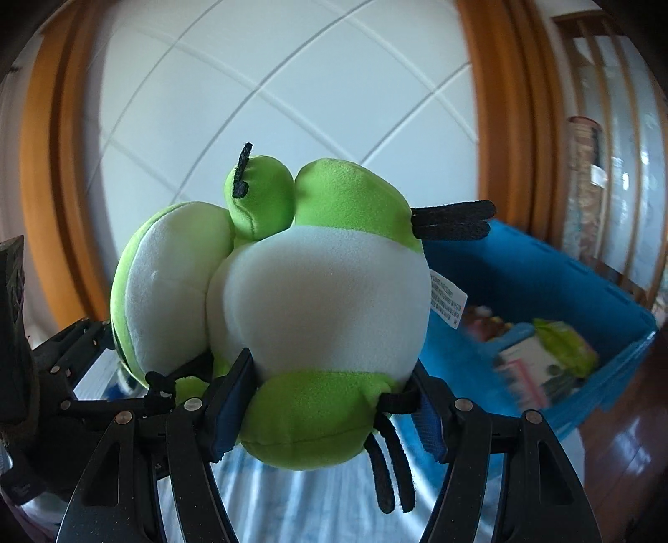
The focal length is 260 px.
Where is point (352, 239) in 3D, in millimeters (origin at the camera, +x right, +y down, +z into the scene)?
(8, -17, 95)

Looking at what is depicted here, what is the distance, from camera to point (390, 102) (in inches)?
25.77

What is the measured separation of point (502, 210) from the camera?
72.7cm

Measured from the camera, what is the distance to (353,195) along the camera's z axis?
0.095 meters

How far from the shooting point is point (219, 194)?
0.727 m

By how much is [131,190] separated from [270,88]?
0.585 meters

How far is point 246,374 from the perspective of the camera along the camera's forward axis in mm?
90

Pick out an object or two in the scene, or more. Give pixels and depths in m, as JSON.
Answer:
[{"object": "blue bin", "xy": [542, 287], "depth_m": 0.421}]

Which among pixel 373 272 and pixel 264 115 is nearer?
pixel 373 272

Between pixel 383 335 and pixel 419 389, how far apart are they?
0.084 ft

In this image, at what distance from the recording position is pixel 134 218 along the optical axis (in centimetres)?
70.6

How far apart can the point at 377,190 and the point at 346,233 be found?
22 millimetres

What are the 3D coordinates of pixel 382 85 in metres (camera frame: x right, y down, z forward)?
(0.167, -0.633, 0.625)

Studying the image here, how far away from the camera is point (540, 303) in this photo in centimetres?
43.1

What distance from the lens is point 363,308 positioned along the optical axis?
0.090 meters

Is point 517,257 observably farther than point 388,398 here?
Yes

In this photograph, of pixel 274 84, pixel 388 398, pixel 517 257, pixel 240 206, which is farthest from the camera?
pixel 274 84

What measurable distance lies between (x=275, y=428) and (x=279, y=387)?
0.63 inches
